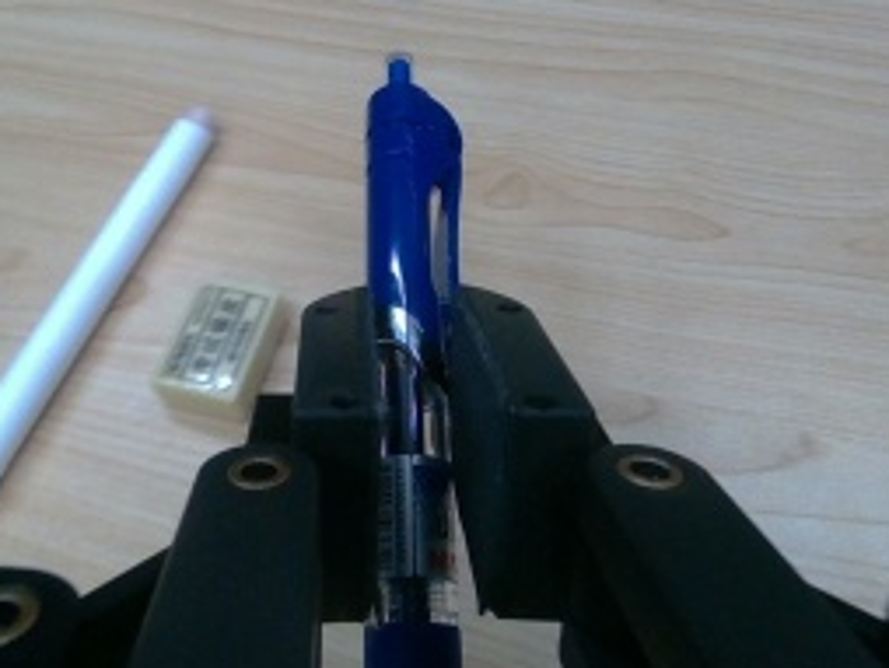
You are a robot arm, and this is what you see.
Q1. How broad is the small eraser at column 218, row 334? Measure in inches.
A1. 0.9 in

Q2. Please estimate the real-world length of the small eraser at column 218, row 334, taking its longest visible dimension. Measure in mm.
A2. 34 mm

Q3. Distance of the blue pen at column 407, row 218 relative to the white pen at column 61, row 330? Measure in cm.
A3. 12.1 cm

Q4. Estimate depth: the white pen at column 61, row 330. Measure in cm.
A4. 19.2 cm

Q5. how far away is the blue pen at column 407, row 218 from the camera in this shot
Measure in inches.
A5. 4.0 in

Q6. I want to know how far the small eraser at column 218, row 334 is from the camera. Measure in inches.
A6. 7.2 in

